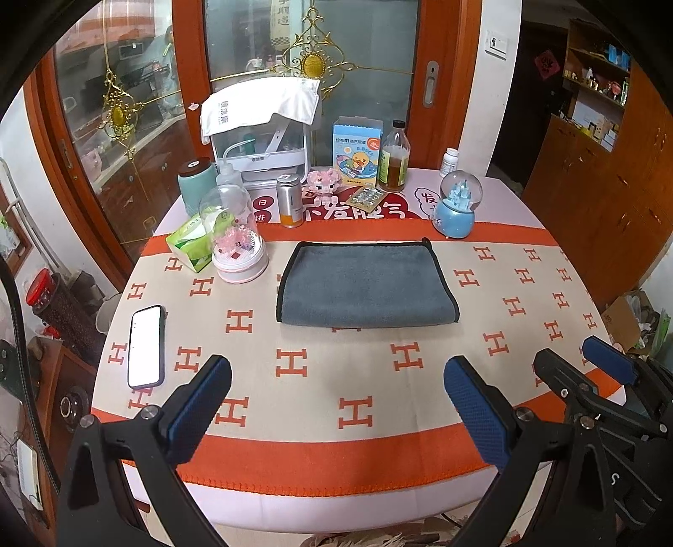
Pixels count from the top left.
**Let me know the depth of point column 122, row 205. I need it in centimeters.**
84.1 centimeters

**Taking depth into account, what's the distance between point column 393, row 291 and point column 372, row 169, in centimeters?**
37.5 centimeters

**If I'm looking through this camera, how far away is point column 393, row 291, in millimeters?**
439 millimeters

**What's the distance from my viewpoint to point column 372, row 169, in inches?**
25.1 inches

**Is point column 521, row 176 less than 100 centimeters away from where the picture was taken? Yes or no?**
no

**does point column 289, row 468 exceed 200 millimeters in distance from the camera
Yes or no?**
yes

